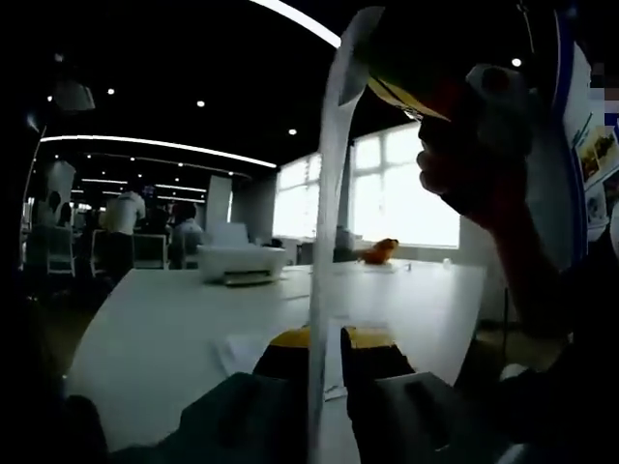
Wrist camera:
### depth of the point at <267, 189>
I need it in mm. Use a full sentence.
The point at <267, 189> appears at a camera distance of 5370 millimetres.

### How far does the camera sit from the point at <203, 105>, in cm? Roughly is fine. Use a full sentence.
The point at <203, 105> sits 193 centimetres from the camera.

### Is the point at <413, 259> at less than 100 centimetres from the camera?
No.

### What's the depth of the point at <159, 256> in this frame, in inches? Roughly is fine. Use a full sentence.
Looking through the camera, the point at <159, 256> is about 65 inches away.

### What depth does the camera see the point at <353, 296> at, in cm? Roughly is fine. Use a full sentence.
The distance from the camera to the point at <353, 296> is 76 centimetres.

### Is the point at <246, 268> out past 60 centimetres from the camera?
Yes.

